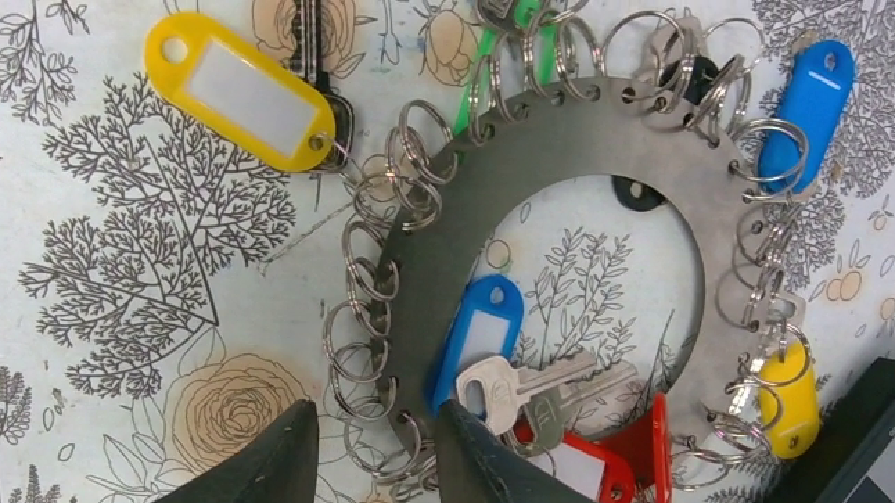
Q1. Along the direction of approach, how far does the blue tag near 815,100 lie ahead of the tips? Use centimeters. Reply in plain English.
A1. The axial distance from the jaws to the blue tag near 815,100 is 9.8 centimeters.

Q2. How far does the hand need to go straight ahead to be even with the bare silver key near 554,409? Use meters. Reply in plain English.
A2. In the pointing direction, the distance still to close between the jaws and the bare silver key near 554,409 is 0.024 meters.

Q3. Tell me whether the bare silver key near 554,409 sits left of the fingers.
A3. No

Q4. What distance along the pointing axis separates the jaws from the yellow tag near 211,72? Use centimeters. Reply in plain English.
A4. Measured along the approach axis, the fingertips are short of the yellow tag near 211,72 by 5.8 centimeters.

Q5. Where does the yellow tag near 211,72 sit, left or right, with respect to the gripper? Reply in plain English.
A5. The lateral correction needed for the yellow tag near 211,72 is to the left.

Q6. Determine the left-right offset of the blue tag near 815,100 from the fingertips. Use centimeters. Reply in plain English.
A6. The horizontal offset in the image from the tool tip to the blue tag near 815,100 is 14.0 centimeters right.

